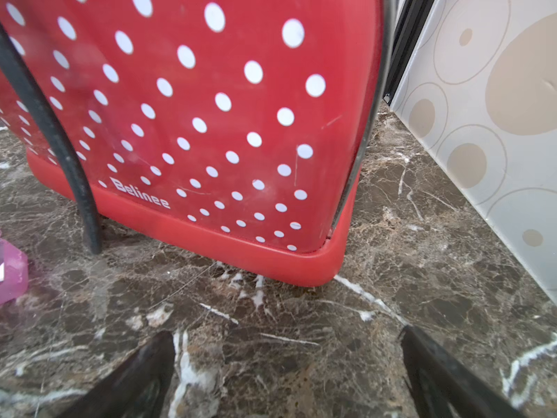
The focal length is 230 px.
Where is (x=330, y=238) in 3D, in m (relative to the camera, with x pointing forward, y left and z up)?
(0.158, -0.036, -0.019)

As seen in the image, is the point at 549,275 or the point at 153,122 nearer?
the point at 153,122

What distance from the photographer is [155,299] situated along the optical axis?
171mm

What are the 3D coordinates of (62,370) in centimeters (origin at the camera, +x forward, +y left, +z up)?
(14.4, 12.7, -8.9)

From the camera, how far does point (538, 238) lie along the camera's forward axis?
0.231 meters

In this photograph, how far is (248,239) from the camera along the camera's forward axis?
157 mm

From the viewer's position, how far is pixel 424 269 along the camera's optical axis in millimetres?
197

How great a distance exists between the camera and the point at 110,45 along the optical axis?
0.088 metres

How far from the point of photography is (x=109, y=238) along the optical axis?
19.7 cm

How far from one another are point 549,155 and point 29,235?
48.0 centimetres

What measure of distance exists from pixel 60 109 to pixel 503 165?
404mm

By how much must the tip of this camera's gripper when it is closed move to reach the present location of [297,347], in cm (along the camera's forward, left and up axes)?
(6.2, -0.8, -3.6)

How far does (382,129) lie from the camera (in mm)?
322

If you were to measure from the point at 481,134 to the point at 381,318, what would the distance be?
0.897 feet

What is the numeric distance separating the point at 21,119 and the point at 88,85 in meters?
0.091

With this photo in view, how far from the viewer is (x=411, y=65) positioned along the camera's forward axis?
39.4 centimetres

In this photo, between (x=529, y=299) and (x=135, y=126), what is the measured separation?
306mm

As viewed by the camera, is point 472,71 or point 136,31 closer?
point 136,31

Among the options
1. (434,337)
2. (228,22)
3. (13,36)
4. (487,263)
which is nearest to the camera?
(228,22)

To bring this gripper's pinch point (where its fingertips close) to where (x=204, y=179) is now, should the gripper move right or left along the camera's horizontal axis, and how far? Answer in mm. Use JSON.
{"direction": "left", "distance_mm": 44}

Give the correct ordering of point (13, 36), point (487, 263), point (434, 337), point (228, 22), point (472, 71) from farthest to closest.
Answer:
point (472, 71) → point (487, 263) → point (434, 337) → point (13, 36) → point (228, 22)

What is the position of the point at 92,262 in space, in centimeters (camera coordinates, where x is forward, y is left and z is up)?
(18.4, 14.1, -3.8)

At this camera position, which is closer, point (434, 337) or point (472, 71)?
point (434, 337)

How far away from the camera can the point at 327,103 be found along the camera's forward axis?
0.261 ft

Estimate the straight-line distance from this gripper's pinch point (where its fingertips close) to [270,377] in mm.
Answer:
70

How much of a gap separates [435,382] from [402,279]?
0.128 metres

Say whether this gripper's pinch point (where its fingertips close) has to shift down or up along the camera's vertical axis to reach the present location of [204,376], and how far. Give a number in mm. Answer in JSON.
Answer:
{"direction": "down", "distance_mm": 45}
